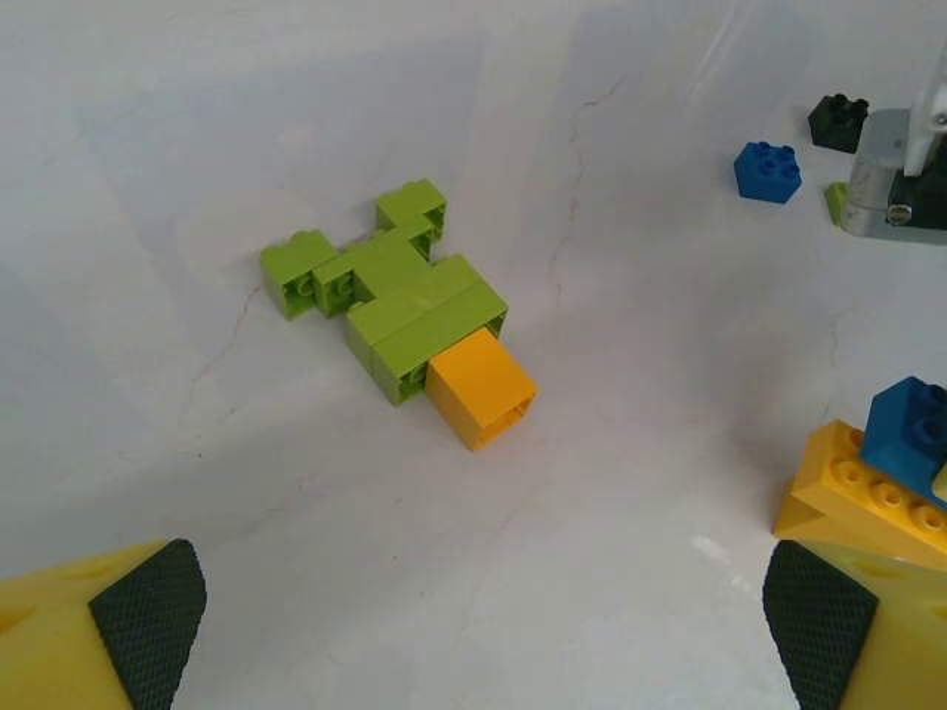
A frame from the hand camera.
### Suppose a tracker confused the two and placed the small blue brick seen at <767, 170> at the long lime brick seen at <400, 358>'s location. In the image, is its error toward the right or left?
Left.

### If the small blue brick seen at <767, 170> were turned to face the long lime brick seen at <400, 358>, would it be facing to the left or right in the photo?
Left.

